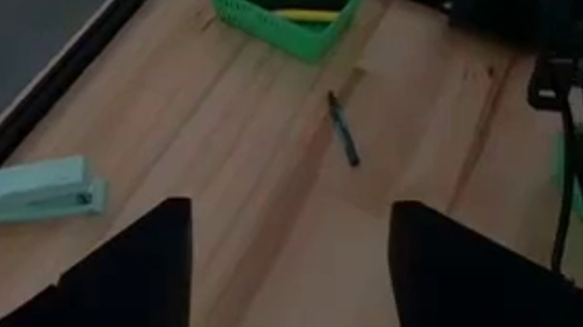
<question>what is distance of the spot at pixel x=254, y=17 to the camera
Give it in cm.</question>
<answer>70.0cm.</answer>
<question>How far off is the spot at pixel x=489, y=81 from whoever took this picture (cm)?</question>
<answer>70.3cm.</answer>
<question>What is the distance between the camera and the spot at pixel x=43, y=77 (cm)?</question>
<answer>67.5cm.</answer>
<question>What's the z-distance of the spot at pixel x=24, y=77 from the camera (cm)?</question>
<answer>174.5cm.</answer>
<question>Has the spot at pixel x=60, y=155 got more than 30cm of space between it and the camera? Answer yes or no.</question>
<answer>Yes.</answer>
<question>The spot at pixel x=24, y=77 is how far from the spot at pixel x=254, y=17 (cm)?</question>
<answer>124.2cm.</answer>
